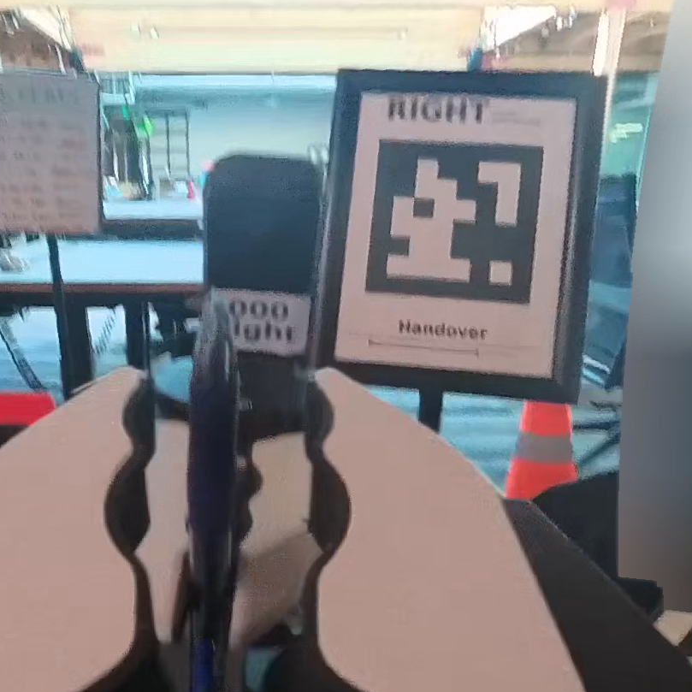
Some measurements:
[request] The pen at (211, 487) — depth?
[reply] Maybe 13.8 centimeters.
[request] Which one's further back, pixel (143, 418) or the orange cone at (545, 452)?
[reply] The orange cone at (545, 452) lies farther out.
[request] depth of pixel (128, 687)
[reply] It's roughly 6.4 centimeters from the lens.
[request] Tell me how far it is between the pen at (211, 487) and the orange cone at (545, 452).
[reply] 148.1 centimeters
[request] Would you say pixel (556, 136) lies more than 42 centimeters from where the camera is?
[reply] Yes.
